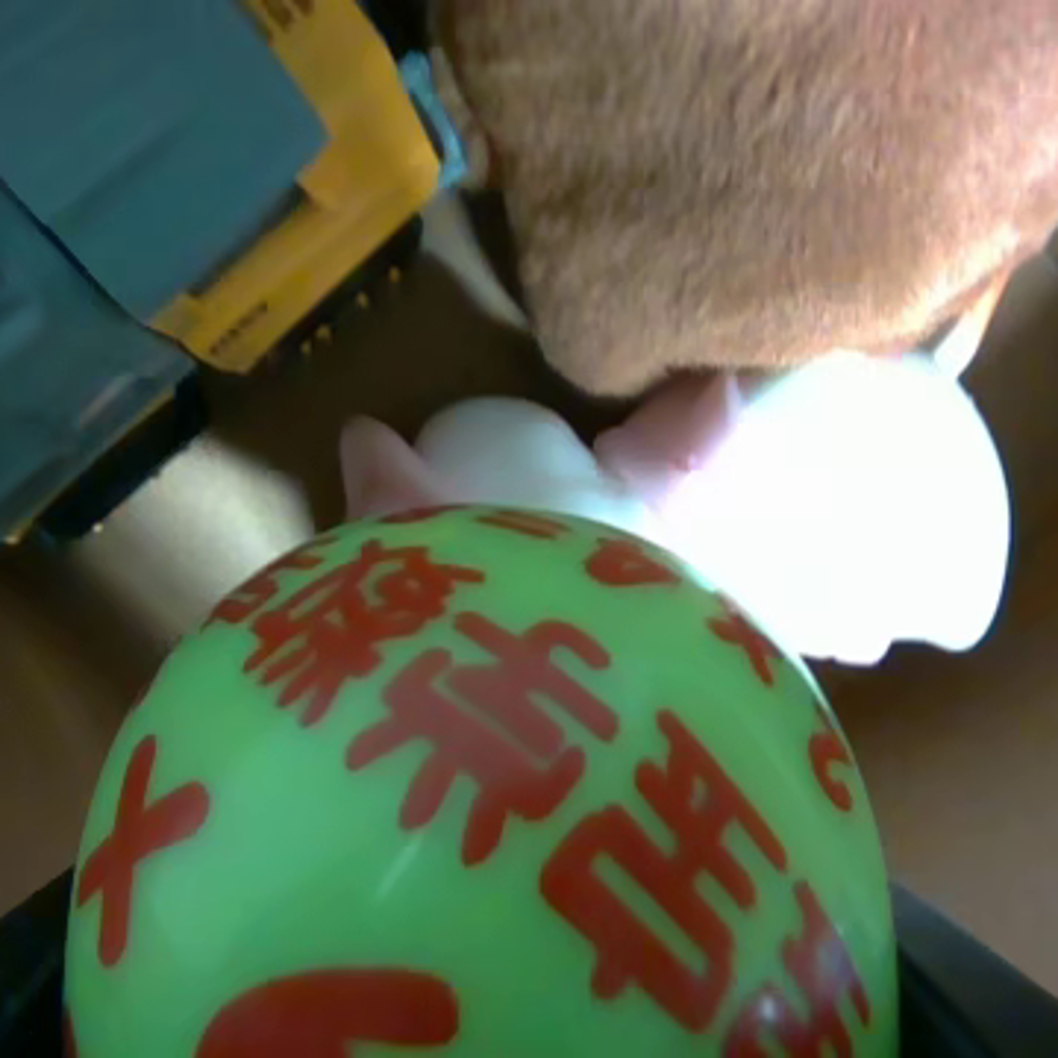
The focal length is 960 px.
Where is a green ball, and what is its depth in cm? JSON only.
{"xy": [477, 833], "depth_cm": 6.0}
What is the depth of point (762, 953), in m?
0.06
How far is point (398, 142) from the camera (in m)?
0.10
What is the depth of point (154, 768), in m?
0.07
